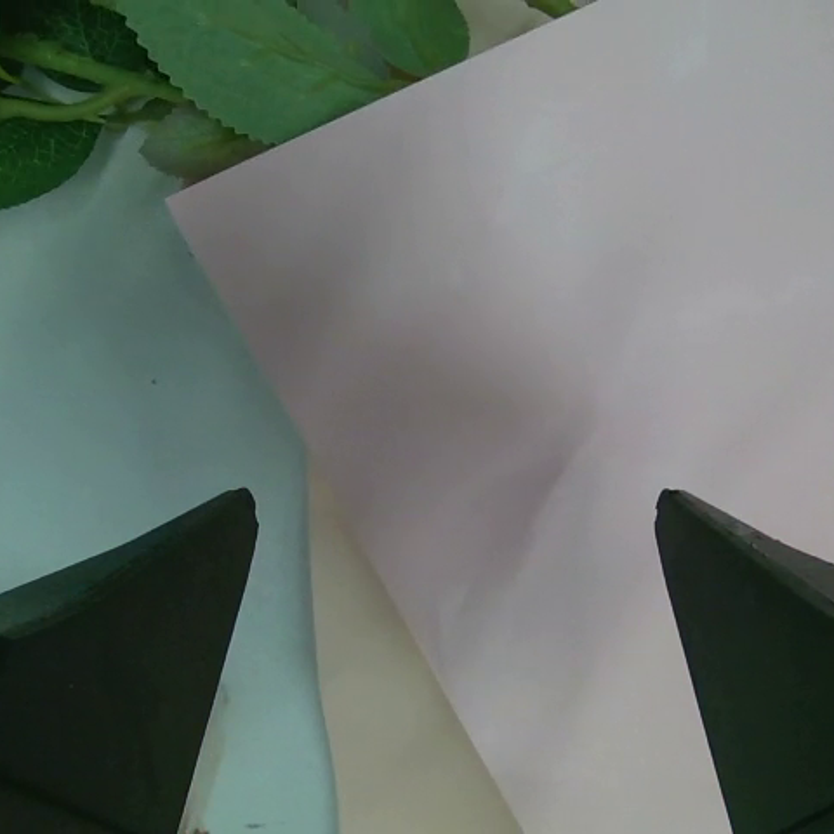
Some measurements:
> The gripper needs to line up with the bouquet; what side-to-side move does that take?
89 mm to the left
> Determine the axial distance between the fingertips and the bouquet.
59 mm
